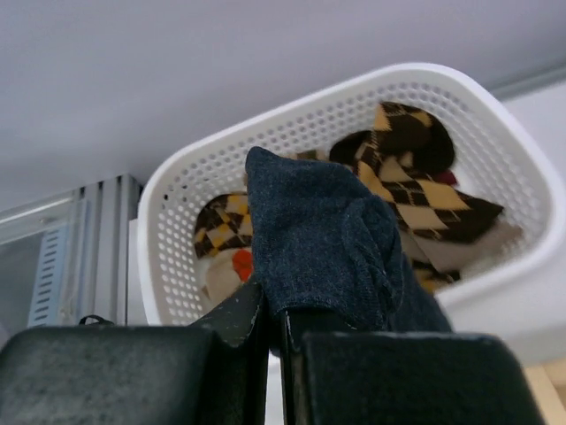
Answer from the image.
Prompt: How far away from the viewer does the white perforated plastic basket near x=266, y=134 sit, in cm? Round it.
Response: 38 centimetres.

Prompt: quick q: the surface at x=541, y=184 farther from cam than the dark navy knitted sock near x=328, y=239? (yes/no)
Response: Yes.

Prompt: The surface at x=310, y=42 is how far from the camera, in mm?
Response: 379 millimetres.

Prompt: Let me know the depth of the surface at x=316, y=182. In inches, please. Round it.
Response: 5 inches.

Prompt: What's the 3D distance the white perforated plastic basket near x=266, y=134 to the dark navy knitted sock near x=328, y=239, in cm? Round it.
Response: 28 centimetres.

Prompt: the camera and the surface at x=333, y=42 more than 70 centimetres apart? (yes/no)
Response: No.

